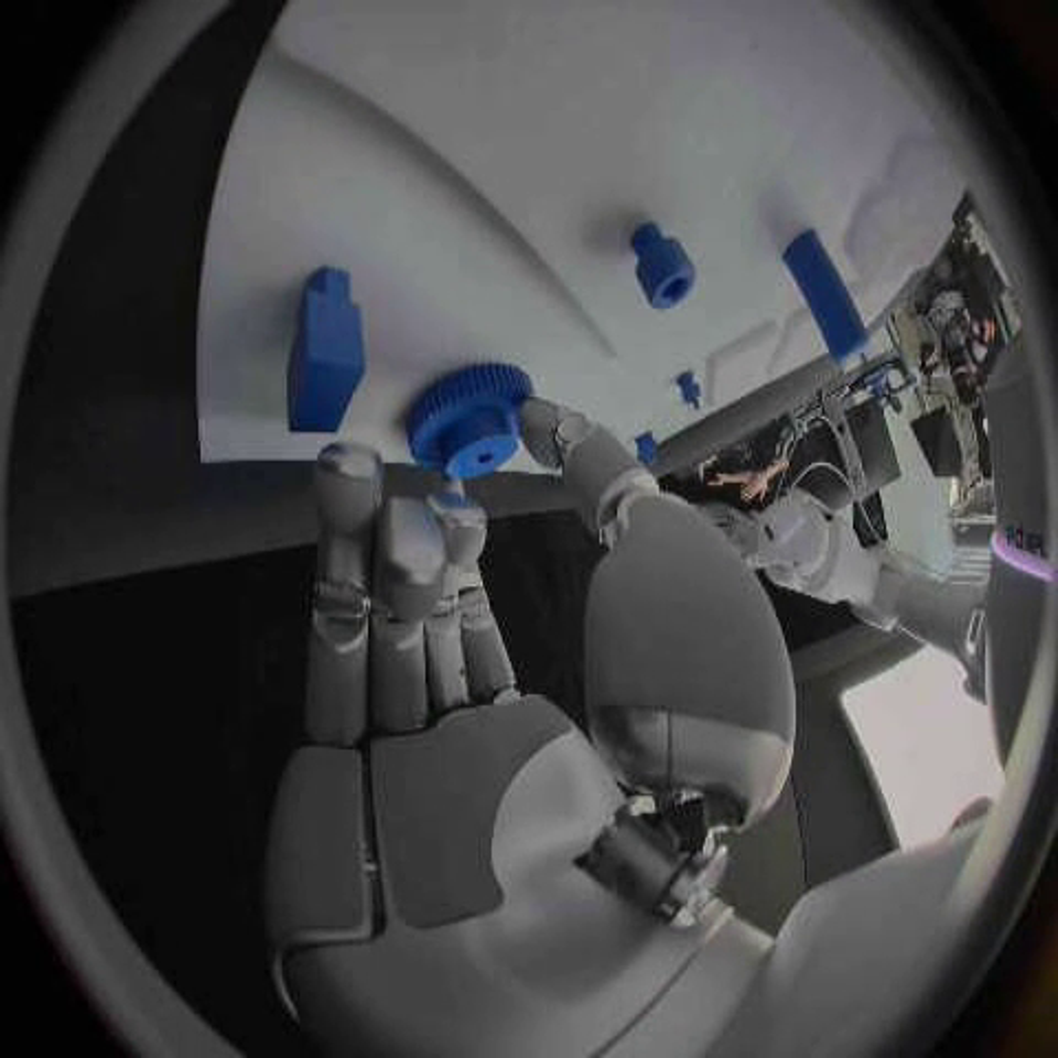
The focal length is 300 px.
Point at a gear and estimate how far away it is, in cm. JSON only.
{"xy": [468, 415], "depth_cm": 11.3}
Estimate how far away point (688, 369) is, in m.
0.171
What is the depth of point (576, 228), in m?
0.052
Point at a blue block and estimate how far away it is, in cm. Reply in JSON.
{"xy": [327, 349], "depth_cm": 4.5}
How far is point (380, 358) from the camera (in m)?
0.084
